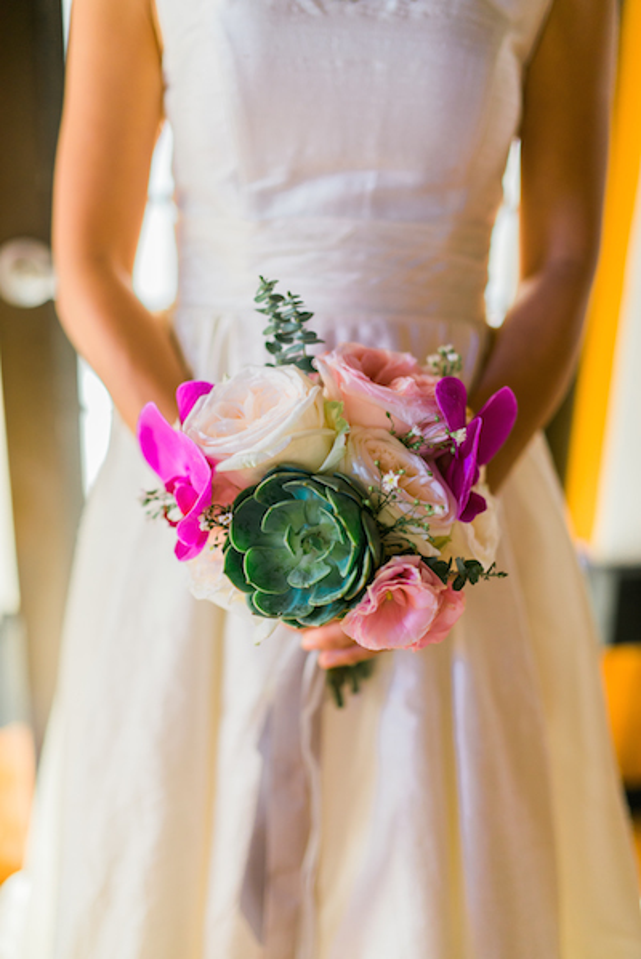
The pink orchid at (178, 476) is how far from the camera?

Depth: 22.8 inches.

Tell me if the green succulent is nearer to the camera than 9 inches. (yes/no)

no

Please report the distance between the lens and the spot at (250, 737).

Depth: 30.5 inches.

quick check: the bouquet or the eucalyptus sprig at (286, 327) closer to cam?

It's the bouquet.

So is the spot at (253, 196) further from the camera than 13 inches, would you say? (yes/no)

yes

Distance, the green succulent at (302, 546) to the bouquet at (330, 489)?

Estimated: 1.8 inches.

how far away is the eucalyptus sprig at (286, 327) from the pink orchid at (178, 476)

Estimated: 5.5 inches.

Give me the range from the camera to the spot at (207, 100).

30.5 inches, roughly.

